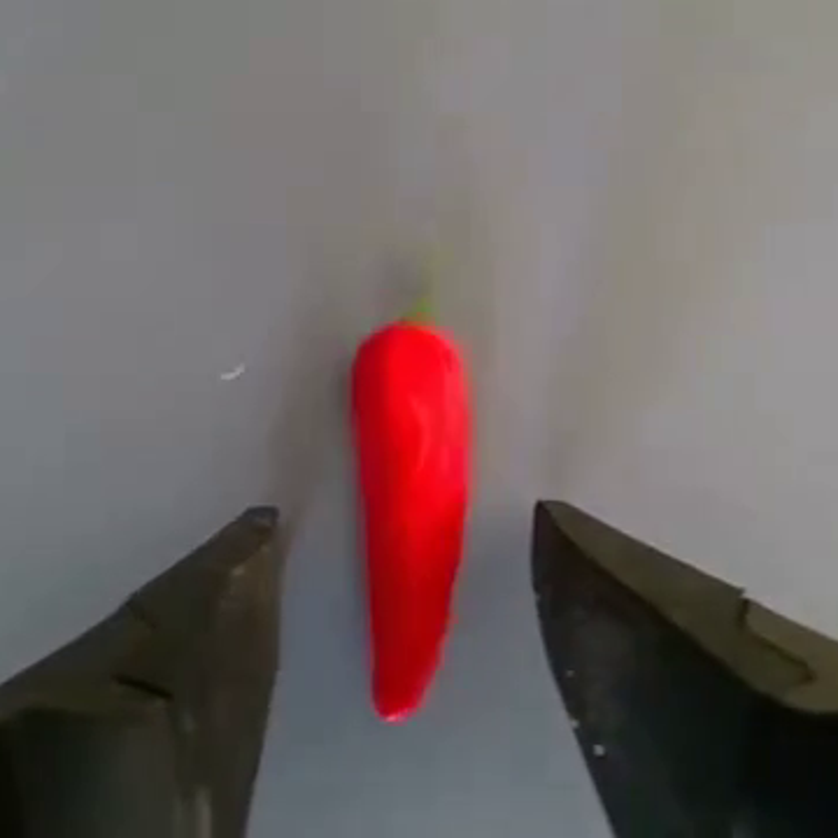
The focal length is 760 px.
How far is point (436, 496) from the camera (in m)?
0.107
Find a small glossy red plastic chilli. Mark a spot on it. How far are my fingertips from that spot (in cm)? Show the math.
Where the fingertips would meet: pixel (398, 551), depth ≈ 10.9 cm
Small glossy red plastic chilli: pixel (410, 513), depth ≈ 10.6 cm
Ahead = object depth - fingertip depth = 10.6 - 10.9 = -0.3 cm
Right of the fingertips ≈ 0.1 cm
Down from the fingertips ≈ -0.6 cm
Total distance = √(ahead² + right² + down²) = √((-0.3)² + 0.1² + (-0.6)²) = 0.7 cm
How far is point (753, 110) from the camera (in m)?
0.133
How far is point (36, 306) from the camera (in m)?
0.119
